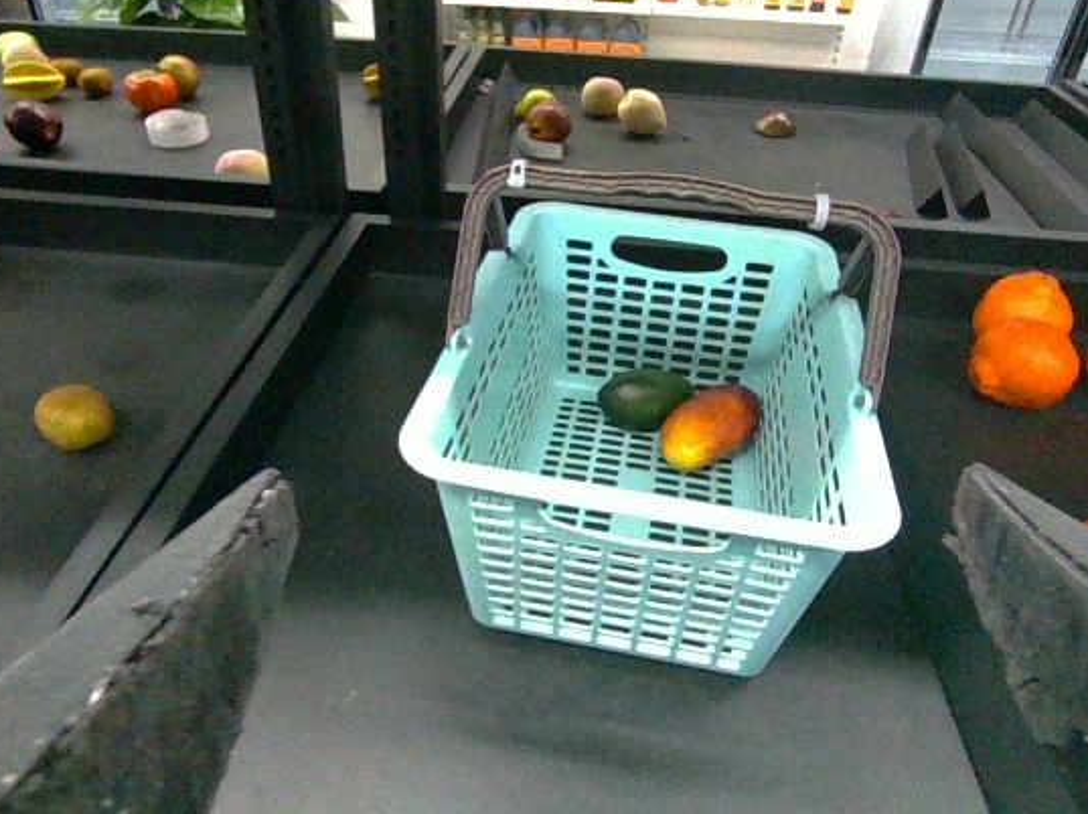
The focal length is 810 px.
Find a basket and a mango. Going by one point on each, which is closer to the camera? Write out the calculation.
Basket: at (592, 545), depth ≈ 49.5 cm
Mango: at (714, 424), depth ≈ 72.4 cm
Depths: 49.5 < 72.4
Closer: basket
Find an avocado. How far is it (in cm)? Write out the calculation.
Pixel: (639, 397)
Edges: (598, 399), (685, 399)
Apparent size = 685 - 598 = 87 px
Physical size ≈ 8.2 cm
Distance = focal length * physical size / apparent size = 810 * 8.2 / 87 = 76.3 cm
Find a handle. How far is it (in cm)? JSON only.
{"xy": [481, 215], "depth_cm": 56.2}
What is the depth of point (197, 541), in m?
0.084
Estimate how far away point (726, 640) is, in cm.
53.7
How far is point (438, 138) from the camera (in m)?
1.002
